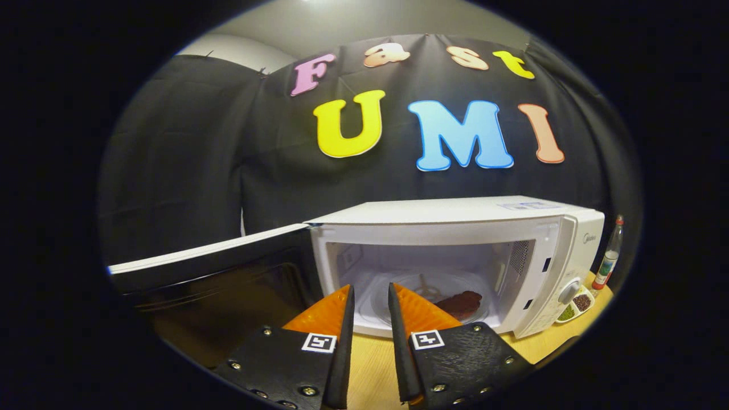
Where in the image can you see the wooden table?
(371, 365)

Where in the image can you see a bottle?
(609, 256)

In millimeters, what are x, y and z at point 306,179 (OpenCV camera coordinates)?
(-248, -148, 694)

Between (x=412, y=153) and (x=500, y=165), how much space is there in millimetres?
305

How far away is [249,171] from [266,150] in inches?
5.72

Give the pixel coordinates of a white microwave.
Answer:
[455,219]

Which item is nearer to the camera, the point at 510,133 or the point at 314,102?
the point at 510,133

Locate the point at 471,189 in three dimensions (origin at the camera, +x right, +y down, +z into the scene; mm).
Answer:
(320, -82, 525)

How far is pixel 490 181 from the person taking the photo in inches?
19.79

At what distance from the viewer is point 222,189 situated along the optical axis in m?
0.68

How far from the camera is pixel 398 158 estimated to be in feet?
1.93

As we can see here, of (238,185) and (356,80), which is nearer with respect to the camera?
(356,80)

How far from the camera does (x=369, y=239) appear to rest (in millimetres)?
166

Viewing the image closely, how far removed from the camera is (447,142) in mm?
532

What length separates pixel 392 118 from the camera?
1.909ft

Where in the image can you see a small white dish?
(575, 307)

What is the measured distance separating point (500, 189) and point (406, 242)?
528 mm

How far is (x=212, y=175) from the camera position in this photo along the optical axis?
2.065 ft

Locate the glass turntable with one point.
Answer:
(437,282)

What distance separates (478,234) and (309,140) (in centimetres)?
73.6

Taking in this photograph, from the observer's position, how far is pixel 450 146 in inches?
20.89

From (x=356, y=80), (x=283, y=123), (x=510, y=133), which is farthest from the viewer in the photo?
(x=283, y=123)
